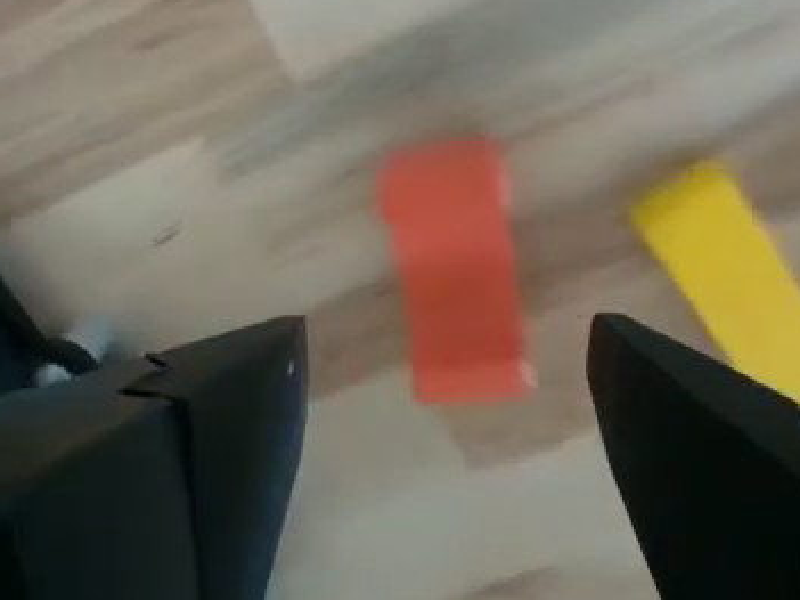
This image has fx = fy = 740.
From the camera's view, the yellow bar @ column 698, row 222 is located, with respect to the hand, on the right.
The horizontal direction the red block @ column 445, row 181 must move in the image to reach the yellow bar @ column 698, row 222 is right.
